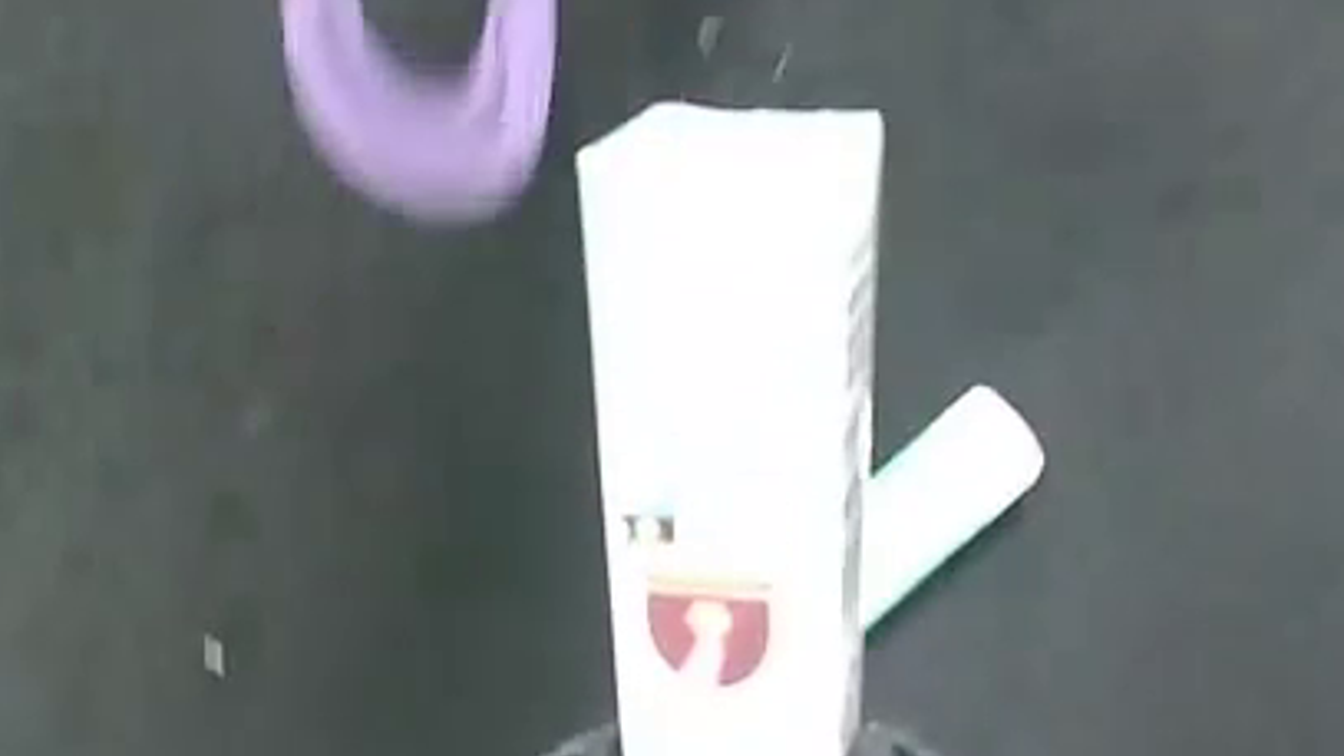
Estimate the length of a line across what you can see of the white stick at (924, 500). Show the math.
Actual span ≈ 2.2 cm
Opposite edges: (888, 461), (967, 545)
Apparent span = √((967 − 888)² + (545 − 461)²) = 115 px
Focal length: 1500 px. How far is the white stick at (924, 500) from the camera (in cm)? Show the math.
Depth = focal length × actual span / apparent span = 1500 × 2.2 / 115 = 28.7 cm
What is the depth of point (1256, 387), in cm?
29.8
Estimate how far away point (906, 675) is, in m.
0.29
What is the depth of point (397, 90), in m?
0.28
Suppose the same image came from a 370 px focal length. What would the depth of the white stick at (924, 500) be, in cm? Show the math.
Depth = focal length × actual span / apparent span = 370 × 2.2 / 115 = 7.1 cm
